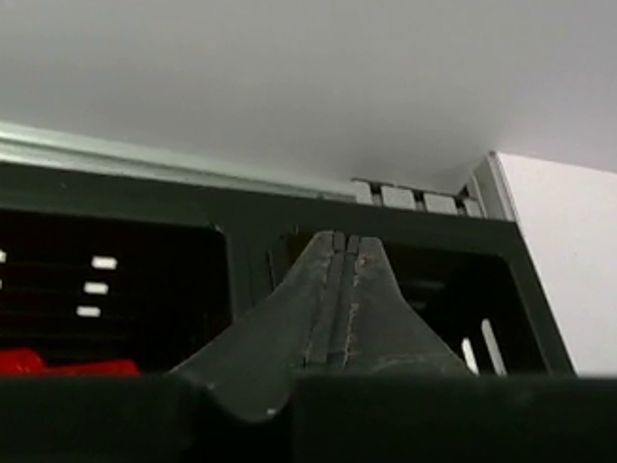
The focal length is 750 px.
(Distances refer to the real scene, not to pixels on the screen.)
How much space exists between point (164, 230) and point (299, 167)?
0.271 metres

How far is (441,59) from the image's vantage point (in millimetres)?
409

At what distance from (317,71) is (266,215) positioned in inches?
8.49

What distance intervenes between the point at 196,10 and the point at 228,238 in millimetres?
205

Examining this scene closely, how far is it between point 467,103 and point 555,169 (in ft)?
0.309

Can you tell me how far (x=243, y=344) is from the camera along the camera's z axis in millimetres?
92

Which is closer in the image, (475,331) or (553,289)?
(475,331)

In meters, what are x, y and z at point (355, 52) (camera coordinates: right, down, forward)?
(0.026, -0.098, 0.399)

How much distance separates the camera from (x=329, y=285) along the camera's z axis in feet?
0.370

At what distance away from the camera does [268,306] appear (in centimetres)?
10.6

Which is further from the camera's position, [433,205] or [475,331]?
[433,205]

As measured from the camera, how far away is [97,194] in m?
0.192

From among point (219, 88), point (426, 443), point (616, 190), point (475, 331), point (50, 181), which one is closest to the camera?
point (426, 443)

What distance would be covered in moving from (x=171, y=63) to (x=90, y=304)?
200 millimetres

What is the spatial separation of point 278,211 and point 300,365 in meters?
0.127

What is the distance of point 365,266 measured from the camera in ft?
0.404

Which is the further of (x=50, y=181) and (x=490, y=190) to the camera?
(x=490, y=190)

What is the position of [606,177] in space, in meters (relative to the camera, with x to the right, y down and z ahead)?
(0.211, -0.038, 0.509)

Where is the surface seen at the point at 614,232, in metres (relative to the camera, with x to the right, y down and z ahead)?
(0.201, 0.001, 0.475)

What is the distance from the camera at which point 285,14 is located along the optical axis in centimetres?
37.5

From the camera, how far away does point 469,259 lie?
0.232 metres

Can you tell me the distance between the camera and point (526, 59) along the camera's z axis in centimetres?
41.6

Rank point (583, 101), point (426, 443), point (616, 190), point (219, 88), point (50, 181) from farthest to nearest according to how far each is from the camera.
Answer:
point (616, 190)
point (583, 101)
point (219, 88)
point (50, 181)
point (426, 443)
